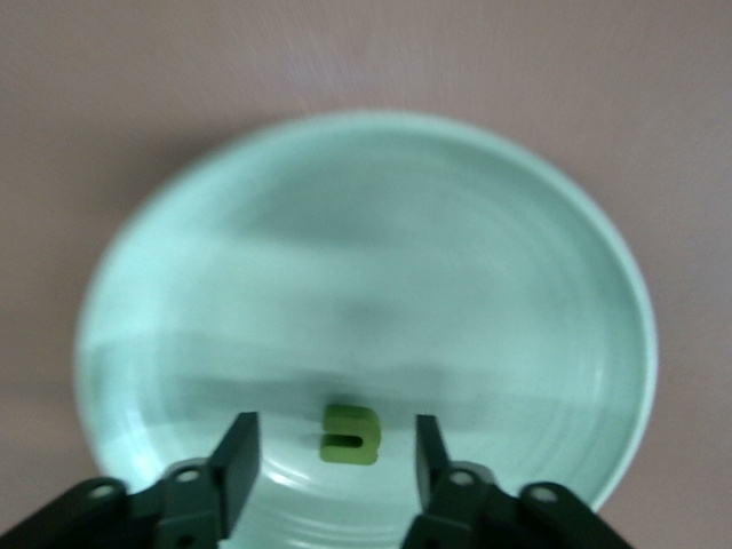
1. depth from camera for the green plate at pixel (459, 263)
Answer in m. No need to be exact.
I'd say 0.16 m.
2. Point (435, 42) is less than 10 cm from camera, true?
no
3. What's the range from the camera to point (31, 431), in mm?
It's roughly 190 mm from the lens.
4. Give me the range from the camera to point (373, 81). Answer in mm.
It's roughly 147 mm from the lens.
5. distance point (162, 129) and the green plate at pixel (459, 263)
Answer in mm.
Around 114 mm, point to point.
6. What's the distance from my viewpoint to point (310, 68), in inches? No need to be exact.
It's roughly 6 in from the lens.
